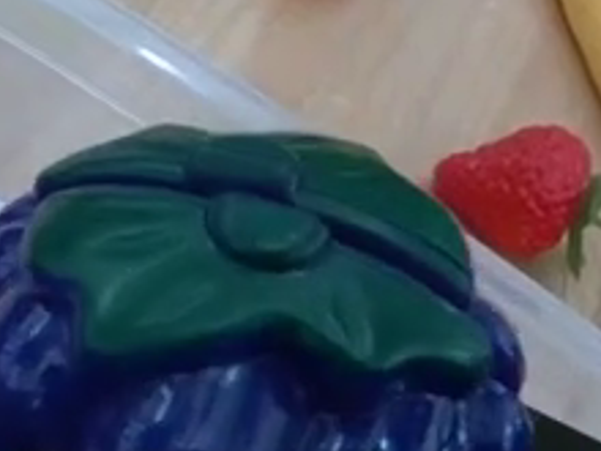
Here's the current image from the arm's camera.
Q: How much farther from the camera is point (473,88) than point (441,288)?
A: Roughly 0.187 m farther from the camera.
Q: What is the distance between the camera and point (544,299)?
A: Estimated at 0.171 m.
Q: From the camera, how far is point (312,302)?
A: I'd estimate 0.072 m.
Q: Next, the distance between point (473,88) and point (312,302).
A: 0.206 m or so.
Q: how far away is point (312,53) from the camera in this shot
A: Depth: 0.247 m.
